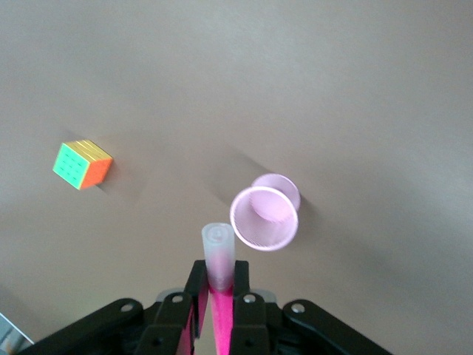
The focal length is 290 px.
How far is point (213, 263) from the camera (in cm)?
14.3
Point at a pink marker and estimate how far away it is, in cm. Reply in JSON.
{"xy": [217, 234], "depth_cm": 13.9}
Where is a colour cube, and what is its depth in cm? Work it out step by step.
Pixel: (83, 164)
Edge pixels: (60, 148), (103, 179)
Size in the image = √((103 - 60)² + (179 - 148)²) = 53 px
Real size ≈ 8.9 cm
Depth = focal length × real size / size in the image = 290 × 8.9 / 53 = 48.7 cm
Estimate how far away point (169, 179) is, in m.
0.511
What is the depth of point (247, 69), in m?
0.432
